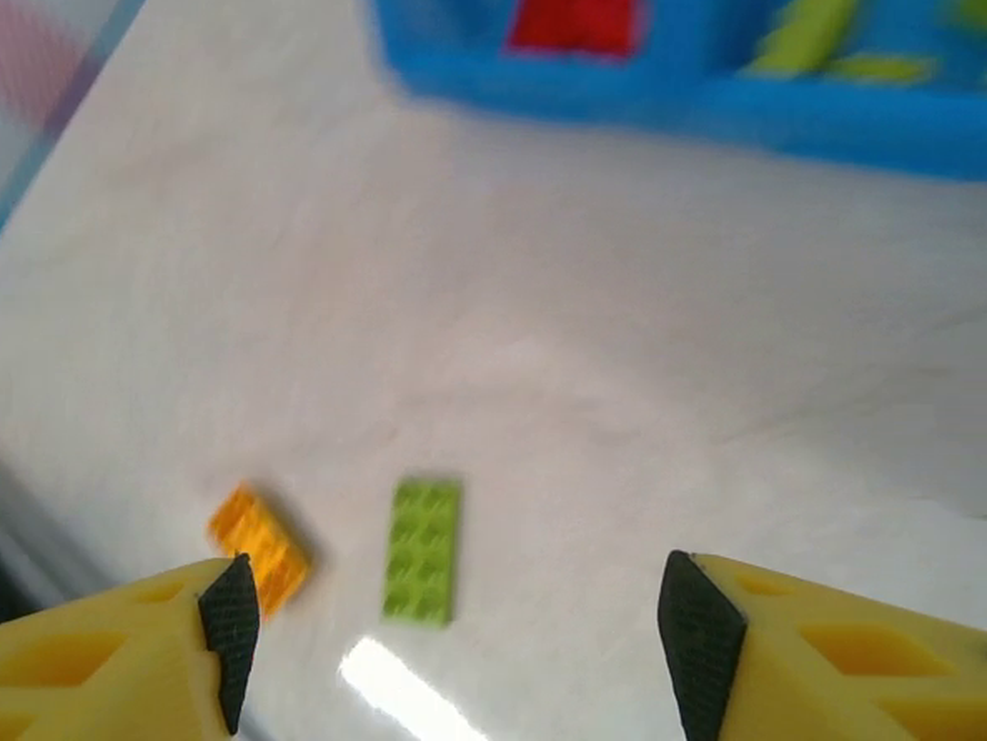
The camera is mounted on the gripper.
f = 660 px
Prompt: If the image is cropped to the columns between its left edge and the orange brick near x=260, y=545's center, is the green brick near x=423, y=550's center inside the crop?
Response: No.

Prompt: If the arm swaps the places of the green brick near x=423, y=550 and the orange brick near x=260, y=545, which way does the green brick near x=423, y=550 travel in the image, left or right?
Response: Left.

